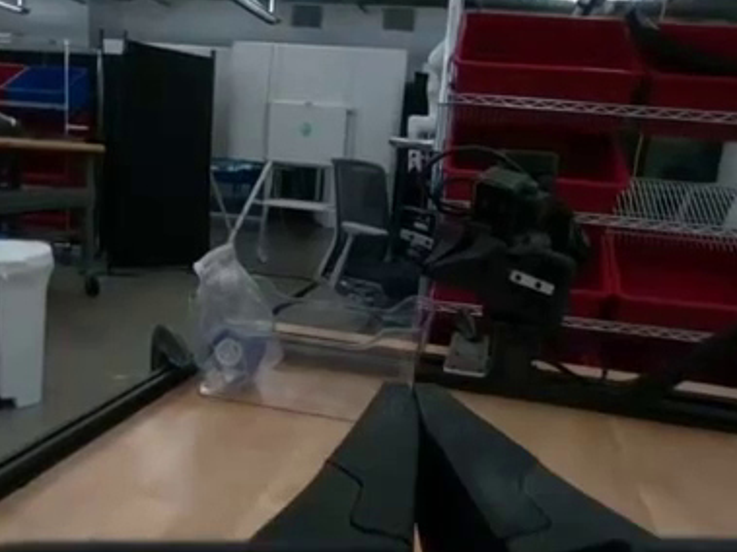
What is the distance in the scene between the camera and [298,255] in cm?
516.4

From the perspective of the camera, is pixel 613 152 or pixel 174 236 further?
pixel 174 236

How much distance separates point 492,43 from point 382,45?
10.917 ft

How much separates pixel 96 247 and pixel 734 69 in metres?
3.93

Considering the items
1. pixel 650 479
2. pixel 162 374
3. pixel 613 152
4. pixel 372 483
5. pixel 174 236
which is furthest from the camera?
pixel 174 236

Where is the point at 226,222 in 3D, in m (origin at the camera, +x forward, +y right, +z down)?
(5.384, -1.217, -0.452)

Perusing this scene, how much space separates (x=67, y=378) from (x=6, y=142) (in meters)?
1.36

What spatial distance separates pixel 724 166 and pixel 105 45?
4.11 m

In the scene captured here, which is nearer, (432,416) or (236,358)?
(432,416)

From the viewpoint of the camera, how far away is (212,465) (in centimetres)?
52.3

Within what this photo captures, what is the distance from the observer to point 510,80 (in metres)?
1.94

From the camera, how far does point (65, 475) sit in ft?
1.59

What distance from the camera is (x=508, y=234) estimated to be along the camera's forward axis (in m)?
0.61

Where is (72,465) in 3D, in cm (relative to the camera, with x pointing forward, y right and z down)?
(49.8, -24.1, 15.4)

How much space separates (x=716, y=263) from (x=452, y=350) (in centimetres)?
164.8

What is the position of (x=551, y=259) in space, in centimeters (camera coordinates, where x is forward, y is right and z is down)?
(57.1, 16.4, -1.4)

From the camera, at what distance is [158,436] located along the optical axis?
22.15 inches

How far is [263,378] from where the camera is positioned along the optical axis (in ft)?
2.36

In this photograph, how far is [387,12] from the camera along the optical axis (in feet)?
16.73

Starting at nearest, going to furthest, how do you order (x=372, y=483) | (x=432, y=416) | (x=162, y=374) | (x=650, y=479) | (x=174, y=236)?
(x=372, y=483) → (x=432, y=416) → (x=650, y=479) → (x=162, y=374) → (x=174, y=236)

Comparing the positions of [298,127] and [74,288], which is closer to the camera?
[74,288]

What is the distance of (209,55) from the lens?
493.3 centimetres

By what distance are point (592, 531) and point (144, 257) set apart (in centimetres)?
487.8
